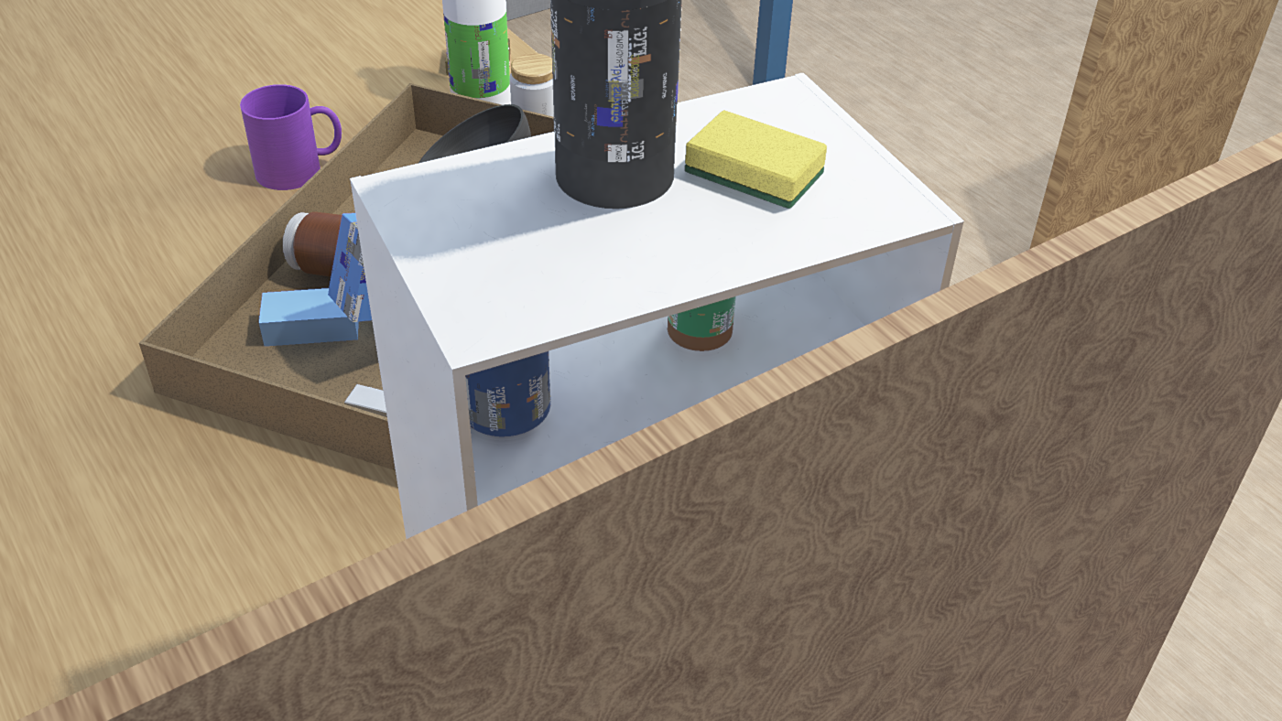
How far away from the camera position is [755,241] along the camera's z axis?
915 millimetres

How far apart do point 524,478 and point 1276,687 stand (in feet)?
5.29

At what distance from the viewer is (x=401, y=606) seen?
597mm

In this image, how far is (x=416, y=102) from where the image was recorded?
1.86m

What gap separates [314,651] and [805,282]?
0.65 m

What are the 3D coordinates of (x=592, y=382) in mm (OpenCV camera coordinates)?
(-38, 17, 1035)

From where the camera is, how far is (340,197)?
5.709 feet

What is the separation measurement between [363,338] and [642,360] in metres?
0.60

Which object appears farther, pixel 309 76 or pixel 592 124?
pixel 309 76

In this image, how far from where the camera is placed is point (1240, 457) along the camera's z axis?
116.3 cm

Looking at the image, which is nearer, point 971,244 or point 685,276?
point 685,276

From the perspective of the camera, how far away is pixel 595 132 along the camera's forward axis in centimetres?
89.8

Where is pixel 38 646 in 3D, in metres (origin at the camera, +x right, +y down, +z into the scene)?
(-0.563, 0.267, 1.225)

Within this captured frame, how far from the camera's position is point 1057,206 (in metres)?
2.53

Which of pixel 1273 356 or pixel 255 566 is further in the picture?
pixel 255 566

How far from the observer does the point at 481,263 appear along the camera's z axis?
0.89 meters

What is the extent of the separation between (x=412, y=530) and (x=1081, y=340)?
615 millimetres
